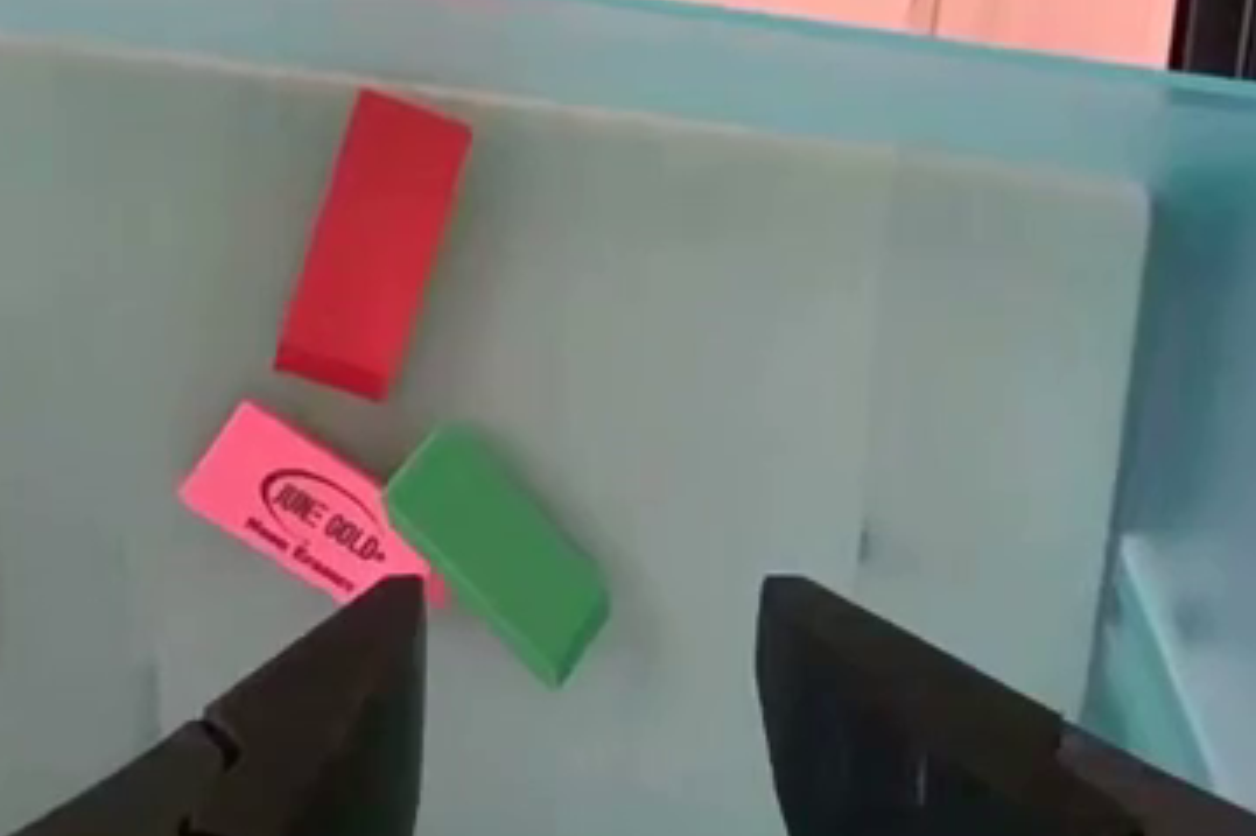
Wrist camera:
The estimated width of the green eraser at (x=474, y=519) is 2.1 cm.
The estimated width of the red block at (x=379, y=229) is 2.1 cm.
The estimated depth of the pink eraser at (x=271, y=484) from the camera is 19.8 cm.
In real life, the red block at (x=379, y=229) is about 4.9 cm long.
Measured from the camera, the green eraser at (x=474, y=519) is 20.2 cm away.
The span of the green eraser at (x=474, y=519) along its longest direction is 4.7 cm.
